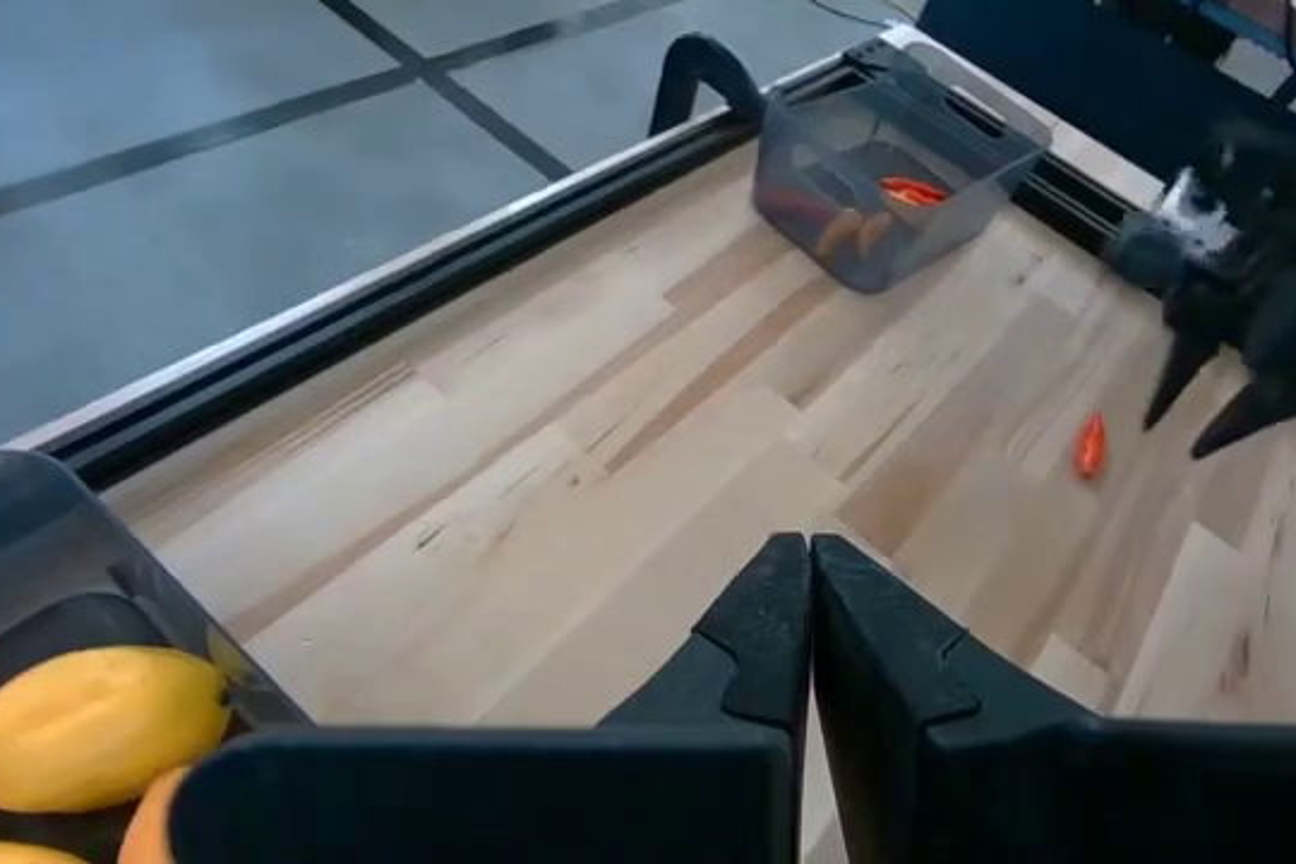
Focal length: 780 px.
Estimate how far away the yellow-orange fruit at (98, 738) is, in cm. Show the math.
Actual span ≈ 4.9 cm
Endpoints: (84, 650), (109, 804)
Span in pixels = √((109 - 84)² + (804 - 650)²) = 156 px
Distance from the camera = focal length × actual span / span in pixels = 780 × 4.9 / 156 = 24.5 cm
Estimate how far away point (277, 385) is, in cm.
37.1
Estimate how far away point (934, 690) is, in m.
0.063
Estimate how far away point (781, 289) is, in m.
0.513
